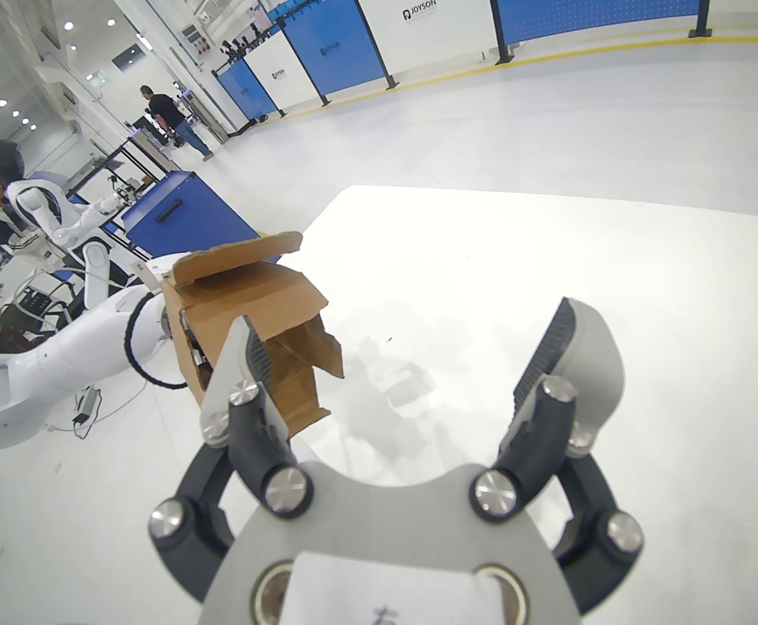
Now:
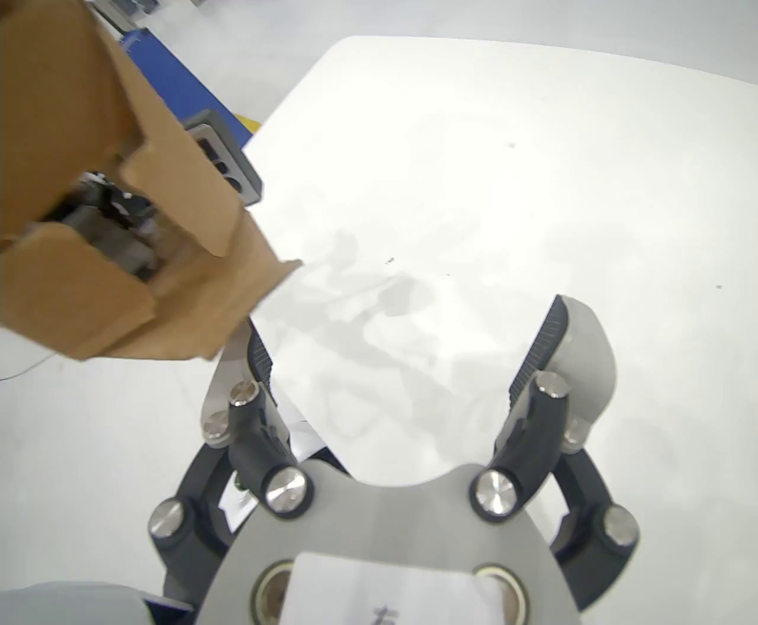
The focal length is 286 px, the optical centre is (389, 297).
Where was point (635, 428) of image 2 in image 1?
hidden
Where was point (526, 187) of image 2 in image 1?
[477, 287]
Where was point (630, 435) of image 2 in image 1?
hidden
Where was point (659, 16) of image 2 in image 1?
[590, 139]
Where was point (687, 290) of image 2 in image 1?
hidden
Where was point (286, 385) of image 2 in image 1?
[312, 442]
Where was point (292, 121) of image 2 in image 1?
[311, 245]
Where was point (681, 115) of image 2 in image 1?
[573, 233]
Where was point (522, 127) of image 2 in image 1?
[471, 248]
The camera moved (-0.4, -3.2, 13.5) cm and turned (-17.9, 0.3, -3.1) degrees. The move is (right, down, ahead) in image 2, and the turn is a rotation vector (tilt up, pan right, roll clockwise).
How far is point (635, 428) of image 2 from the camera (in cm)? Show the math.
Match in image 1: hidden, so can't triangulate
Depth by eye: about 21.7 cm
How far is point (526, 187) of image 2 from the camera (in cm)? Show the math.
Match in image 1: (477, 287)
Lens distortion: small
With the camera's turn undone = (477, 287) rotated by (17.9, -0.3, 3.1) degrees = (484, 199)
Parallax in x = 484 - 526 = -42 px
Pixels from centre = 484 - 389 = 95 px
Depth = (focal length * move right - pixels from centre * move ahead) / parallax = (286 * (-0.4) - 95 * 13.5) / (-42) = (-114.4 - 1282.5) / (-42) = -1396.9 / (-42) = 33.3 cm
